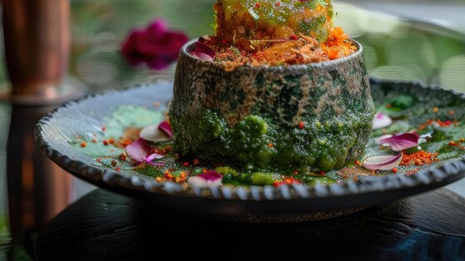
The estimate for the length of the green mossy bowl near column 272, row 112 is 9.7 cm.
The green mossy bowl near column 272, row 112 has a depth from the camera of 55.5 cm.
